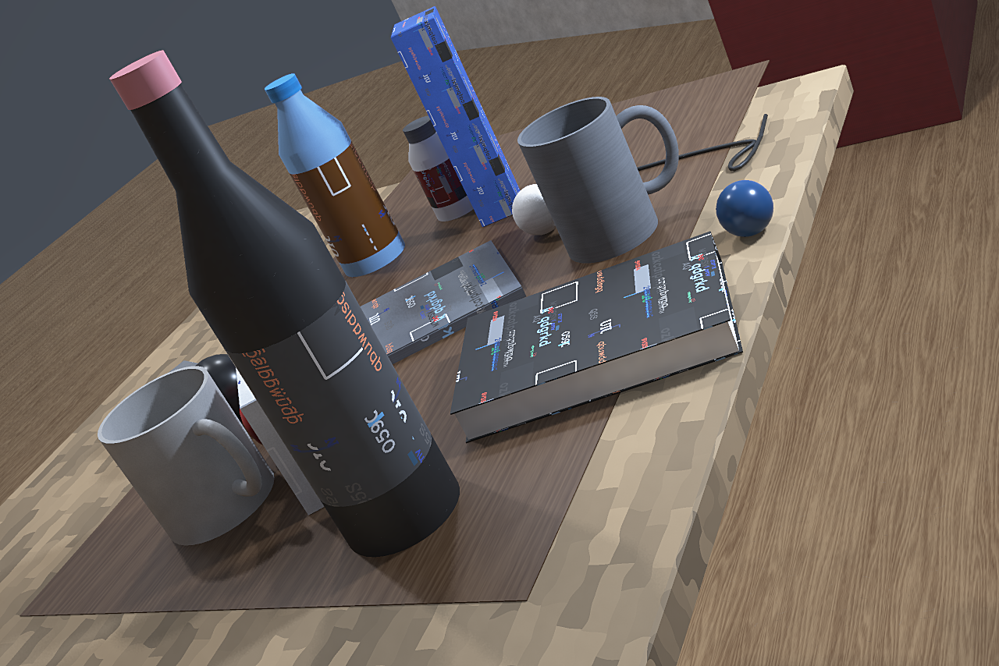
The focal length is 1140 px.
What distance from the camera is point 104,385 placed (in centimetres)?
382.1

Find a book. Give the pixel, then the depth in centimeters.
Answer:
(442, 301), 91.7 centimeters

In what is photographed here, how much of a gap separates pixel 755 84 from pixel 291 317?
616mm

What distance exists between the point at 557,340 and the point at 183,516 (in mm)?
274

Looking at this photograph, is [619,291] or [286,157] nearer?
[619,291]

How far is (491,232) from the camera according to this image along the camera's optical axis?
3.354 ft

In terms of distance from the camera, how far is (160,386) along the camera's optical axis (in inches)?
31.63

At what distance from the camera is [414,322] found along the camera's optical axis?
2.971ft

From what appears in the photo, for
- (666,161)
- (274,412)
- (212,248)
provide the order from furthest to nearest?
(666,161)
(274,412)
(212,248)

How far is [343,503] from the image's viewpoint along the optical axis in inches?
25.64

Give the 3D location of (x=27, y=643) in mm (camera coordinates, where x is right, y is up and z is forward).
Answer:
(-312, -206, 757)

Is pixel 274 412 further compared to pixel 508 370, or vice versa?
pixel 508 370

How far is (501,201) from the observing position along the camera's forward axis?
1.030 meters

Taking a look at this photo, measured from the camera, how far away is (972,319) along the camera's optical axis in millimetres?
2136

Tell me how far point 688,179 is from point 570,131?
111mm

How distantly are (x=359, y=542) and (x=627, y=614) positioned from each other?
0.623 feet

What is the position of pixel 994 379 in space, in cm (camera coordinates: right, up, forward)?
(85.2, -8.0, 196.8)

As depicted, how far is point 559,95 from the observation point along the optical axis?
4415 millimetres
